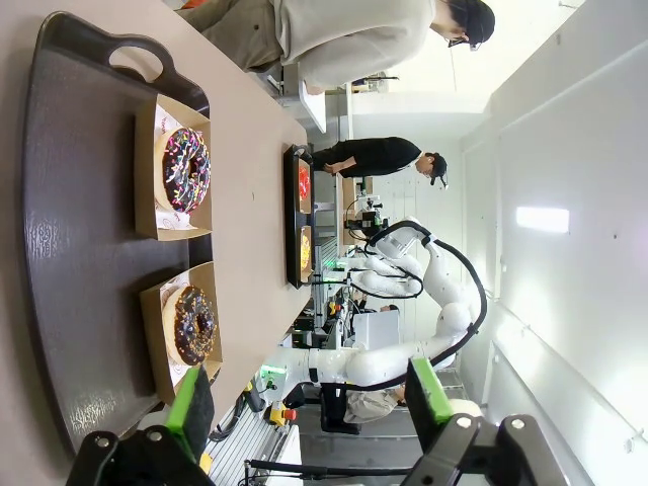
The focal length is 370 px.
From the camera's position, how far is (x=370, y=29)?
834 mm

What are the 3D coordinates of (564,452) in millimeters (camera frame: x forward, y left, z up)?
(2030, -1870, -1527)

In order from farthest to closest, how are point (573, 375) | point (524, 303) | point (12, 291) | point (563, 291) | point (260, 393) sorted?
point (524, 303) > point (563, 291) > point (573, 375) > point (260, 393) > point (12, 291)

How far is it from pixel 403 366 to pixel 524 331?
264.9 centimetres

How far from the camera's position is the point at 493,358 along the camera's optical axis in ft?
12.99

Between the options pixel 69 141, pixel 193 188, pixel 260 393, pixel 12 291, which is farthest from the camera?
pixel 260 393

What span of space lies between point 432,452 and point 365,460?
4.28 m

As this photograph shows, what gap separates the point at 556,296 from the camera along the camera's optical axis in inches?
99.49

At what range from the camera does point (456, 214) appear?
16.180 feet

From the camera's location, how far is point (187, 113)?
39.0 cm

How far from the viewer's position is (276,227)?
0.90 meters

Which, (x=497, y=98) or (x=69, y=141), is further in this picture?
(x=497, y=98)

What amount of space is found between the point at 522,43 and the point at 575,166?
198.9cm

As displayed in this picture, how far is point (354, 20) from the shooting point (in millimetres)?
804

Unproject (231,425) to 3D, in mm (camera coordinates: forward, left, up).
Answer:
(898, 233, -473)

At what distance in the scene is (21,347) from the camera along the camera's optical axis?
19.5 centimetres

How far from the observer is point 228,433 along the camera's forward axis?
2.839 ft

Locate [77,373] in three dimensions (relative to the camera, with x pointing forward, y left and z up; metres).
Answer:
(0.252, 0.202, -0.103)

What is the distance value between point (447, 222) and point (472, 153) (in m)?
1.05

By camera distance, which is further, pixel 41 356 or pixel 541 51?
pixel 541 51

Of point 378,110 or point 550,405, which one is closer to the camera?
point 550,405

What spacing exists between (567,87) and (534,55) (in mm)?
654

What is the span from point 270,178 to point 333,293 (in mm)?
2117
